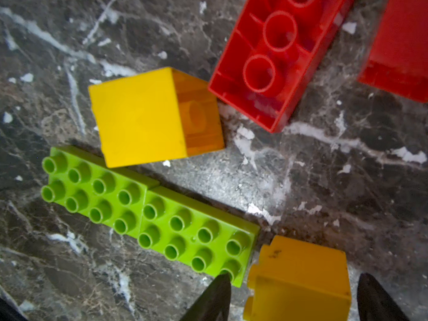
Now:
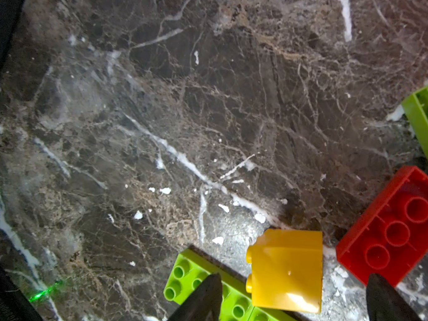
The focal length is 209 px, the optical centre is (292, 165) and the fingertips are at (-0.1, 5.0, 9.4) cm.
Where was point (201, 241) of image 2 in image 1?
[83, 132]
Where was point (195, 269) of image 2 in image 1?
[74, 161]
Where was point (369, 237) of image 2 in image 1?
[245, 48]
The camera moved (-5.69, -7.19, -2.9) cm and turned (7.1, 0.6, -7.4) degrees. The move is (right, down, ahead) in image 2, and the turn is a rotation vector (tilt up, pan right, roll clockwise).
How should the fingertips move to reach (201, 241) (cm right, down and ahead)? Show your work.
In image 1: (83, 132)
Lens distortion: small
Corrected for the turn = (83, 132) rotated by (-7.1, -0.6, 7.4) degrees = (87, 131)
Parallax in x = 87 - 201 = -114 px
Pixels from centre = 87 - 292 = -205 px
Depth = (focal length * move right - pixels from centre * move ahead) / parallax = (209 * (-5.69) - (-205) * (-2.9)) / (-114) = (-1189.21 - 594.5) / (-114) = -1783.71 / (-114) = 15.6 cm
Right of the camera ≈ -6.8 cm
Down from the camera ≈ 5.3 cm
Offset = (right, down, depth) - fingertips = (-6.8, 5.3, 15.6) - (-0.1, 5.0, 9.4) = (-6.7, 0.3, 6.2) cm
Would closing now pinch that exact spot? no
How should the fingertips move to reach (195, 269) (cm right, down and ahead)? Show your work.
In image 1: (74, 161)
Lens distortion: small
Corrected for the turn = (74, 161) rotated by (-7.1, -0.6, 7.4) degrees = (71, 158)
Parallax in x = 71 - 195 = -124 px
Pixels from centre = 71 - 292 = -221 px
Depth = (focal length * move right - pixels from centre * move ahead) / parallax = (209 * (-5.69) - (-221) * (-2.9)) / (-124) = (-1189.21 - 640.9) / (-124) = -1830.11 / (-124) = 14.8 cm
Right of the camera ≈ -6.9 cm
Down from the camera ≈ 6.9 cm
Offset = (right, down, depth) - fingertips = (-6.9, 6.9, 14.8) - (-0.1, 5.0, 9.4) = (-6.8, 1.9, 5.4) cm
Would closing now pinch that exact spot? no
